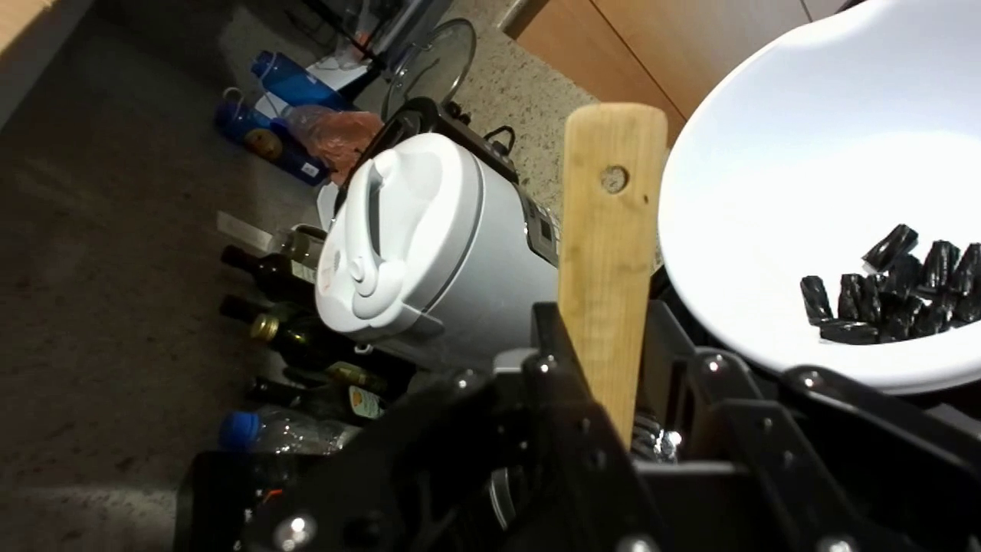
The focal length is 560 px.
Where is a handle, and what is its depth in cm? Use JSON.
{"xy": [615, 131], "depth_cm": 14.2}
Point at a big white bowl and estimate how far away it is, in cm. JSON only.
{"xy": [825, 152], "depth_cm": 46.7}
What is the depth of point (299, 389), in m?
0.716
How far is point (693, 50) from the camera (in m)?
1.362
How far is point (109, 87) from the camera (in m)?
1.109
